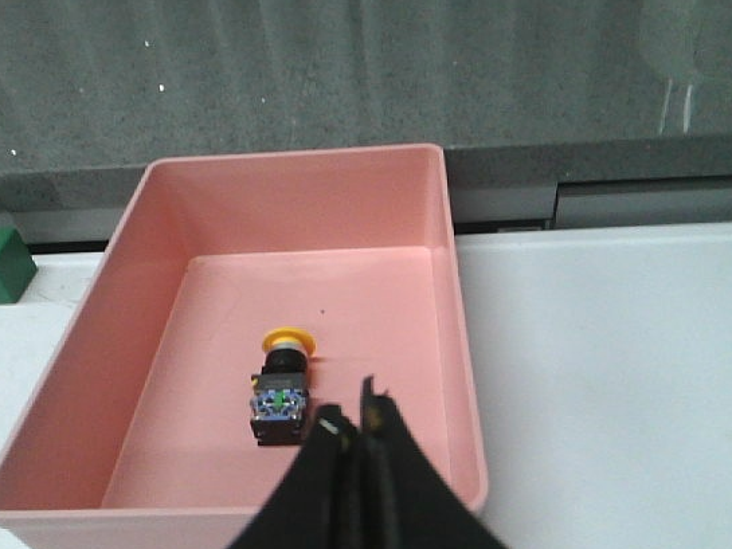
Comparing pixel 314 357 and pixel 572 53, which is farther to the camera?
pixel 572 53

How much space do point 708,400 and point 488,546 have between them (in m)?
0.438

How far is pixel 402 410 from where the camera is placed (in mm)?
455

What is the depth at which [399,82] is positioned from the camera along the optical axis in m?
0.639

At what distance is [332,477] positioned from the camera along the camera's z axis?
0.087 m

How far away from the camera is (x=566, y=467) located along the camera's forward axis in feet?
1.375

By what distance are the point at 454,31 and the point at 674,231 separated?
0.316m

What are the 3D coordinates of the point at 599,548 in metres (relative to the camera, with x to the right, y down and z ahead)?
(0.131, 0.154, 0.381)

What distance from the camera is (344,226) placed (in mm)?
568

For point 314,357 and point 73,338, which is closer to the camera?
point 73,338

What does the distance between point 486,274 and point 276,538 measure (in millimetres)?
498

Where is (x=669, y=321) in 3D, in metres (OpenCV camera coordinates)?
(0.227, 0.035, 0.506)

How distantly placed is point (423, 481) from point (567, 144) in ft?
1.613

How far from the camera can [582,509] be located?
0.399 meters

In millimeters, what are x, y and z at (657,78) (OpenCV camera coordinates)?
(260, -175, 605)

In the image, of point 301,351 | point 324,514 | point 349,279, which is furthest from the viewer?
point 349,279

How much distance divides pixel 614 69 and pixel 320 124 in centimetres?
28.0

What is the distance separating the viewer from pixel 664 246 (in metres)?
0.571

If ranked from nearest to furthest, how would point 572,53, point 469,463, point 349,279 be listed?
point 469,463 → point 349,279 → point 572,53

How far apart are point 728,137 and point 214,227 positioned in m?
0.421

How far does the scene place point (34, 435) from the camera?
0.349 meters

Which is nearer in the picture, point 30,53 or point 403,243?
point 403,243

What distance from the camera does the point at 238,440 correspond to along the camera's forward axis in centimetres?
44.1
